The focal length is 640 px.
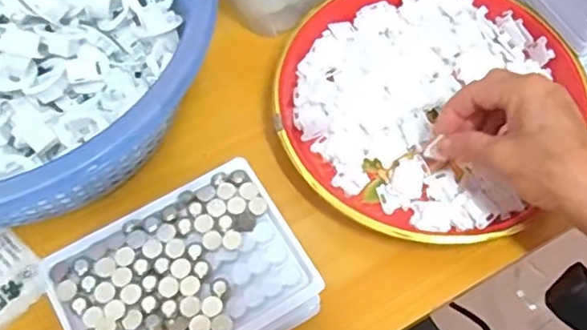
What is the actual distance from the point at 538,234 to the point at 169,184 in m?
0.263

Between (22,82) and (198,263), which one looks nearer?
(198,263)

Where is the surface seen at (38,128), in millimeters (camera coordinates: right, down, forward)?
(-161, -23, 415)

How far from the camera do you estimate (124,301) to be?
1.156 feet

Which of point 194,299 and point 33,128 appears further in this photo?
point 33,128

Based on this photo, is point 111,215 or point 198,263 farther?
point 111,215

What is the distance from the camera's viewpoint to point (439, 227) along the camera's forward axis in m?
0.415

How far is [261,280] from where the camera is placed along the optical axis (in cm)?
36.3

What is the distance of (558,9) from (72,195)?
1.157 ft

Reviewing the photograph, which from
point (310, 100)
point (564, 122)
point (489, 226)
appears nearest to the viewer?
point (564, 122)

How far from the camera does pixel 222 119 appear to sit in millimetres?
489

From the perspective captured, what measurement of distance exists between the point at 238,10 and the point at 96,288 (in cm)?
24.9

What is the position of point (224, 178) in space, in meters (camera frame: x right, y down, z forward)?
(-0.041, 0.008, 0.387)

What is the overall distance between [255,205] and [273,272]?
0.041 meters

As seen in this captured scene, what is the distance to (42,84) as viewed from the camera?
1.440 feet

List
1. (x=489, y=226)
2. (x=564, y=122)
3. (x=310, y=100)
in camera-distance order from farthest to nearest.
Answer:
(x=310, y=100), (x=489, y=226), (x=564, y=122)

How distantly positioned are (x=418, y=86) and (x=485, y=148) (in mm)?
101

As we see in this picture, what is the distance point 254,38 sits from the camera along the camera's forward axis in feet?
1.655

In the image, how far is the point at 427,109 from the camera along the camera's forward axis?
454mm

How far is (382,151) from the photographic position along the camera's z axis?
17.45 inches

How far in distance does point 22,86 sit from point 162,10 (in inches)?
4.12

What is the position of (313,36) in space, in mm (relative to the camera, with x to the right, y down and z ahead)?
(15, -97, 481)

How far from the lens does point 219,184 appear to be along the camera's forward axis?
384 mm
